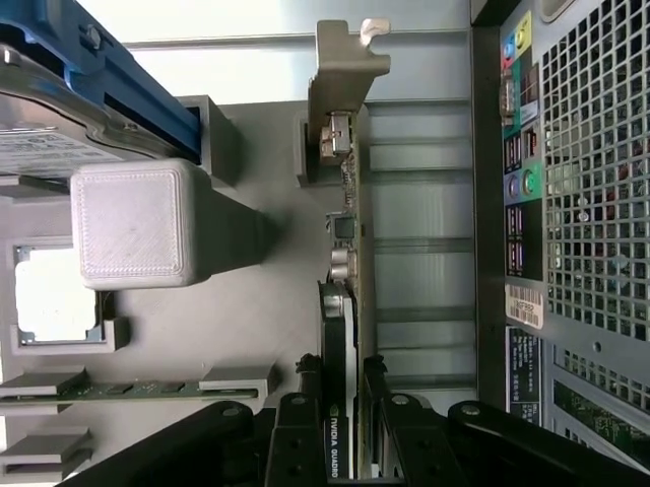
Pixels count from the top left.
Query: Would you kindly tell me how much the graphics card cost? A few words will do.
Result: Can't tell from the photo.
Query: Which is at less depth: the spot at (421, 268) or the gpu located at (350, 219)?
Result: The gpu located at (350, 219) is the nearer one.
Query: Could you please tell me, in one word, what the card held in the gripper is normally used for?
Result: Graphics
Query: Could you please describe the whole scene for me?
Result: A black gripper is holding a graphics card upright over a grey surface with several fixtures on it. To the left are a blue-framed metal drive, a pale rounded block, a silver square chip in a holder and a green circuit board resting in grey supports. On the right is a metal computer panel with a perforated grille and colourful ports.
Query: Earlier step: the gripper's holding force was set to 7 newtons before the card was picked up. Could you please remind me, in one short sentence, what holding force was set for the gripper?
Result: The holding force was set to 7 newtons.
